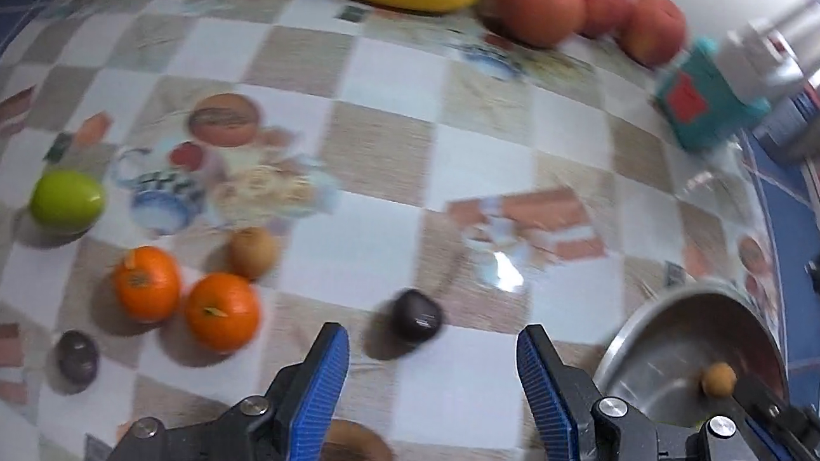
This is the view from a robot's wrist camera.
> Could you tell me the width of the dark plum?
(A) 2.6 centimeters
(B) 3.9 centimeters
(A) 2.6 centimeters
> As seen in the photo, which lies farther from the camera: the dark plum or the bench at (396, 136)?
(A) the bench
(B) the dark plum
(A) the bench
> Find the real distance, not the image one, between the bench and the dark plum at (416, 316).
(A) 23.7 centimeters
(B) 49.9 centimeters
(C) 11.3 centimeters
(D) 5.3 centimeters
(C) 11.3 centimeters
